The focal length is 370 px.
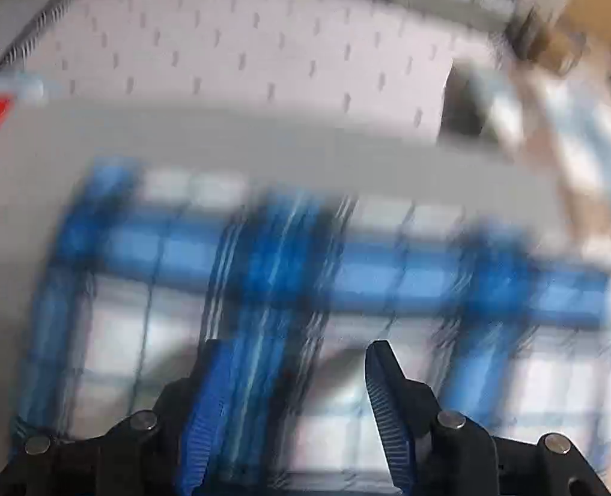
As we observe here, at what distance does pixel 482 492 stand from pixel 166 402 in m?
0.073

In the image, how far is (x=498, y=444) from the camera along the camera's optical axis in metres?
0.069

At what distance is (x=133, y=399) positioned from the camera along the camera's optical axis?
0.380 feet

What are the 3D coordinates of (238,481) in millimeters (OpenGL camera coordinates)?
(-23, -82, -109)

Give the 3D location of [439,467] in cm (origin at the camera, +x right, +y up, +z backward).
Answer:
(2.8, -4.6, -6.4)

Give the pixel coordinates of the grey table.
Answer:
[237,138]

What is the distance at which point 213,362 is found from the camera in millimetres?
99

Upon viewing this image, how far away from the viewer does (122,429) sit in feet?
0.218

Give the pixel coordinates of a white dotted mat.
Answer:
(267, 48)

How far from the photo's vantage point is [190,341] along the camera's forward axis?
12.7cm

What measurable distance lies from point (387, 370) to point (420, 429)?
0.026 meters

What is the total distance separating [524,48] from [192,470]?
1.543m

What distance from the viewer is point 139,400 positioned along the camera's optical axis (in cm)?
11.6

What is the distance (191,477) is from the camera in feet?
0.214

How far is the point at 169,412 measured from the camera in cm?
7.7

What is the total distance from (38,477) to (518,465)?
102 millimetres
